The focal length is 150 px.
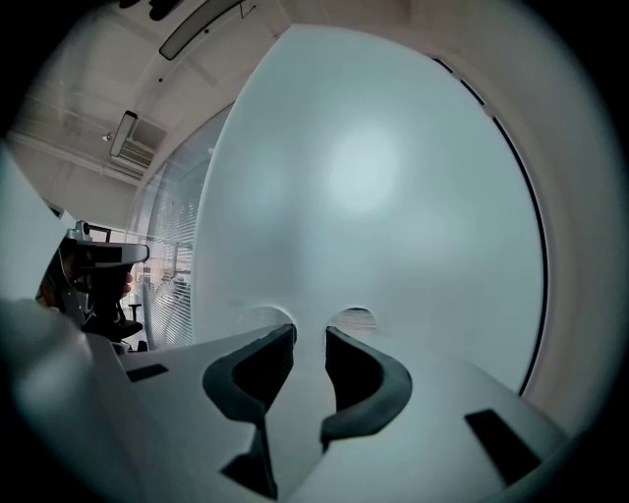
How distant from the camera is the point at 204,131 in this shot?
2.763ft

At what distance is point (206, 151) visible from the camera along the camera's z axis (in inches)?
29.08

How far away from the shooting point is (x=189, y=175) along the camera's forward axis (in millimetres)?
782
